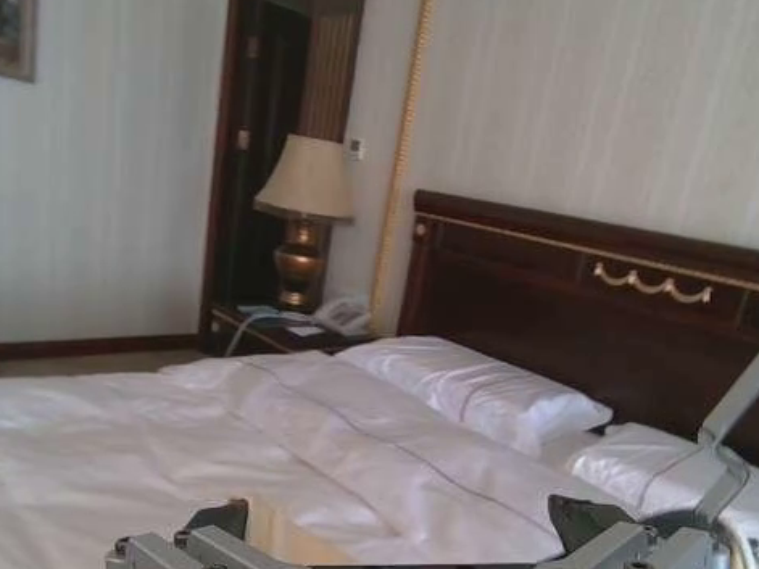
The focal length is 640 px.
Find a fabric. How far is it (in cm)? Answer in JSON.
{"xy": [506, 403], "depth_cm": 180.7}
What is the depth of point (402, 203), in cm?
259.0
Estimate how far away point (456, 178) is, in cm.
238.1
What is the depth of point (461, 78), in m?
2.333
